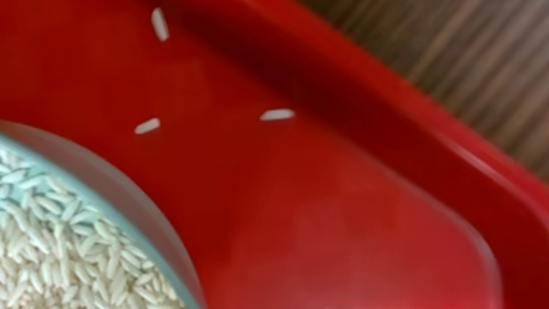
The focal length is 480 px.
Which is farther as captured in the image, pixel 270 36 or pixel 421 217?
pixel 421 217

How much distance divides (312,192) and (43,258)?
62mm

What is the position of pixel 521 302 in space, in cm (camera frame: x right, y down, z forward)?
(5.8, 3.5, 11.4)

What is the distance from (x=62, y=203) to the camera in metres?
0.10

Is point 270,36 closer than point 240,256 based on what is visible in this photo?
Yes

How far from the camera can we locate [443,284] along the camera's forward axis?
118 mm

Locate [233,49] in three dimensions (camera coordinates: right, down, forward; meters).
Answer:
(-0.009, -0.022, 0.101)

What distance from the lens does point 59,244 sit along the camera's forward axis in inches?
3.92

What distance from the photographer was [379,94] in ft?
0.30

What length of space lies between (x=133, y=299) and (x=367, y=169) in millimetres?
60

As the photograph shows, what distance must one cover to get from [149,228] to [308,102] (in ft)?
0.14

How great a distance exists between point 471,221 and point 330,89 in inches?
1.87

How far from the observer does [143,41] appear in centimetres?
10.3

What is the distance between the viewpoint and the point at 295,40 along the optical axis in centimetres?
8.8

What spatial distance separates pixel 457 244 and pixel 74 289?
0.293ft

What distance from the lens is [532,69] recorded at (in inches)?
4.32

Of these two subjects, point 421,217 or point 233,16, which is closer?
point 233,16

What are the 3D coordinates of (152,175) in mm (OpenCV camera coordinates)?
(-28, 5, 109)

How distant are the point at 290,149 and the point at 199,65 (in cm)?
2.7

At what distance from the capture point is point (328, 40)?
87 mm

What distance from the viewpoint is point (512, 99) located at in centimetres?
11.1
